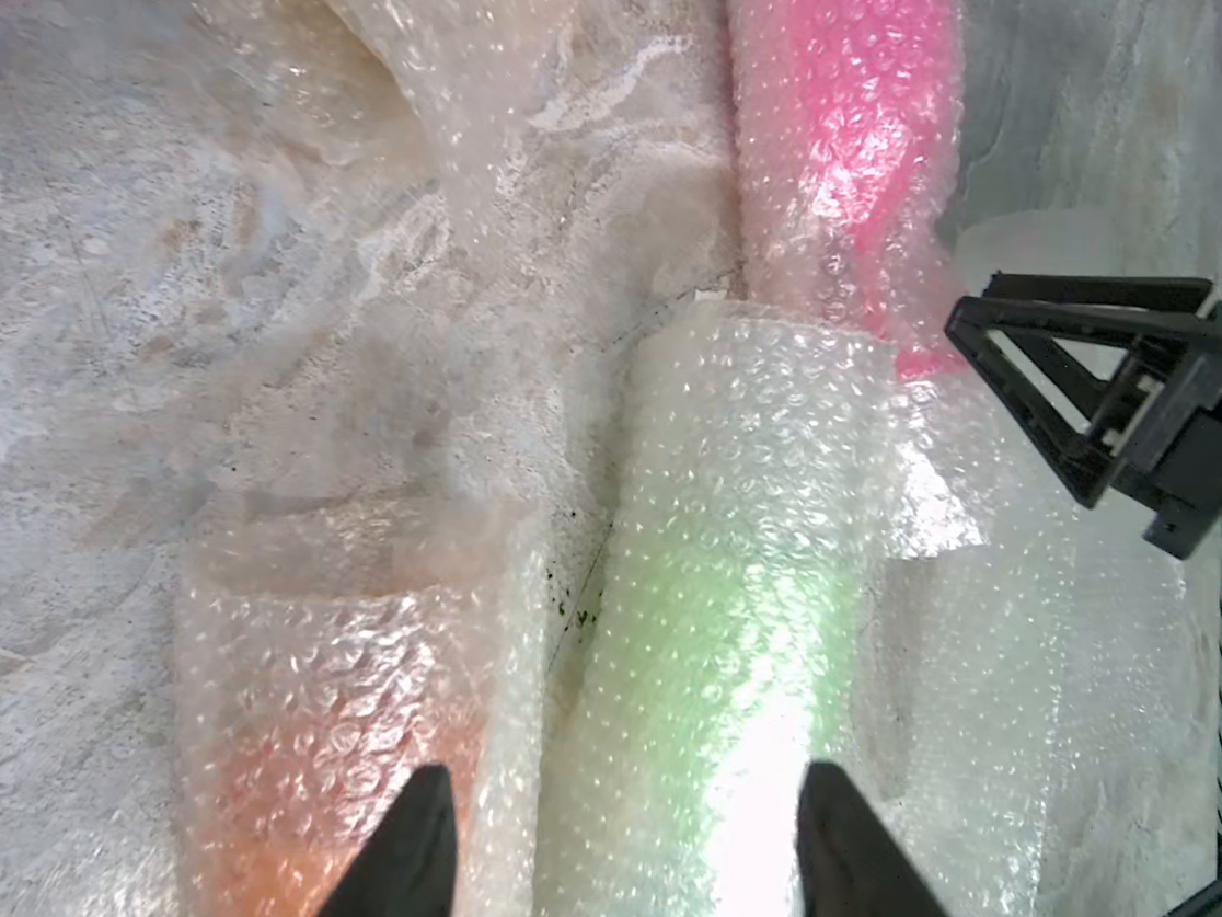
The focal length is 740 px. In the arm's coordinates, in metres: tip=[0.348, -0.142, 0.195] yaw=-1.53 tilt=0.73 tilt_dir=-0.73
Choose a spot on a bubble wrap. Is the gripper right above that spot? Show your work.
Bubble wrap: at (357, 652)
Where the gripper would land: (408, 598)
Gap right in the picture: about -0.011 m
Gap up in the picture: about -0.011 m
Picture right, in the arm's axes = (cos(yaw), sin(yaw)) = (cos(-1.53), sin(-1.53)) = (0.041, -0.999)
Picture up, in the arm's axes = (-sin(yaw), cos(yaw)) = (0.999, 0.041)
Move = gap right * picture right + gap up * picture up = -0.011 * (0.041, -0.999) + (-0.011) * (0.999, 0.041) = (-0.011, 0.011) m
Target = tip + move = (0.348, -0.142) + (-0.011, 0.011) = (0.337, -0.131) m
Length of the move = sqrt((-0.011)^2 + 0.011^2) = 0.016 m
Lined up (within 0.02 m)? 0.016 < 0.02, so yes
